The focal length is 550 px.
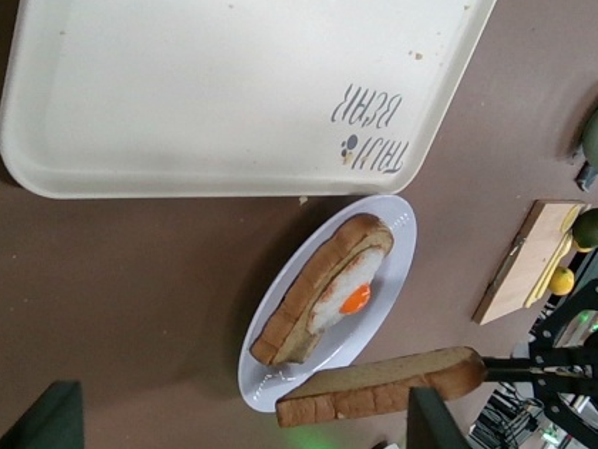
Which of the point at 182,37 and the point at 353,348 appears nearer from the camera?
the point at 182,37

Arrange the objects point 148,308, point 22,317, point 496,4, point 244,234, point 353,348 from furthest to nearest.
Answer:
point 353,348
point 496,4
point 244,234
point 148,308
point 22,317

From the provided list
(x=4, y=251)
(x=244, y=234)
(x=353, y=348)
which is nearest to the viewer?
(x=4, y=251)

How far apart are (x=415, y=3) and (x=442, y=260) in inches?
15.14

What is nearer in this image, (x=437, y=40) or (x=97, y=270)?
(x=97, y=270)

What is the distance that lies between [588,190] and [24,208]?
1.12 metres

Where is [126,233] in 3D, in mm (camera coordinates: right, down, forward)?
(-99, 5, 314)

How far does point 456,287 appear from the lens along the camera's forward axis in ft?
2.67

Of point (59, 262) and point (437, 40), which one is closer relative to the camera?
point (59, 262)

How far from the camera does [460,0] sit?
44.4cm

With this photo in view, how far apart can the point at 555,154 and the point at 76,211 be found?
0.78m

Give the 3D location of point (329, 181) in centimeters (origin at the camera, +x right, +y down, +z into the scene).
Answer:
(2.4, -3.4, 43.6)

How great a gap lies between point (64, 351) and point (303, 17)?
245mm

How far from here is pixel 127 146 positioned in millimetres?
284

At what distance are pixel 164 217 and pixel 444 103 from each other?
282mm

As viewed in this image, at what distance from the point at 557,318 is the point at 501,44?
26.5 cm

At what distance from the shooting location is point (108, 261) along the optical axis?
1.034 ft

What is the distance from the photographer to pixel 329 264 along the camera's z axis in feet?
1.34

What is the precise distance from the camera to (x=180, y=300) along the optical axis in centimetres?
37.8

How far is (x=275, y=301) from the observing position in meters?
0.41

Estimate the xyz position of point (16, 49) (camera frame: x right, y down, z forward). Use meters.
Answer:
(-0.115, -0.071, 0.217)

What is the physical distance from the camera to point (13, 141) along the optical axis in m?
0.23

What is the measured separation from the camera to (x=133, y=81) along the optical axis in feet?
0.88
